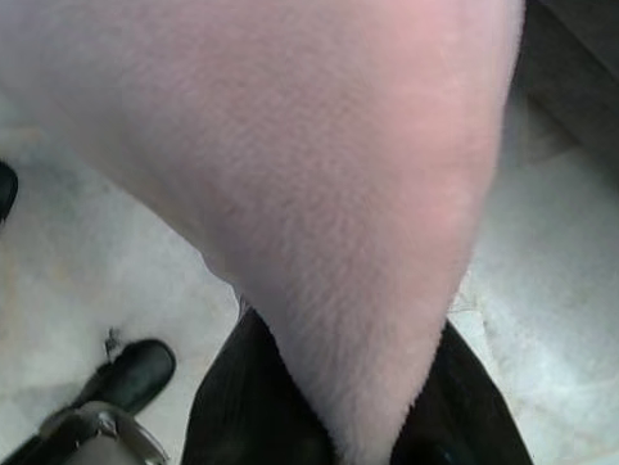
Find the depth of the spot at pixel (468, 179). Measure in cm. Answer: 6.0cm.
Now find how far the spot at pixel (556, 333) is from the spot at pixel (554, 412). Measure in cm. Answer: 10.8cm.
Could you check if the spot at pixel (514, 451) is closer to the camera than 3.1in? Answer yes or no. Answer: Yes.
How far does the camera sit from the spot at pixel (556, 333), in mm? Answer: 737mm.
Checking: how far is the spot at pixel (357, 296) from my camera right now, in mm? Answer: 57mm.
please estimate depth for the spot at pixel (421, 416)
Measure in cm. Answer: 5.9cm.
